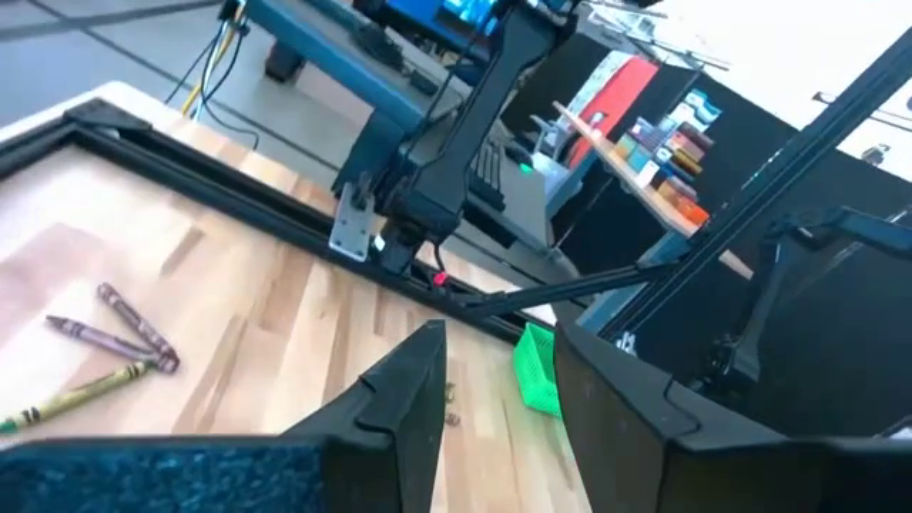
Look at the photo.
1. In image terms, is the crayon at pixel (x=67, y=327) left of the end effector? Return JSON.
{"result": true}
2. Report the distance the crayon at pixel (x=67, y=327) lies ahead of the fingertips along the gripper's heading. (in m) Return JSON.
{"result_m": 0.201}
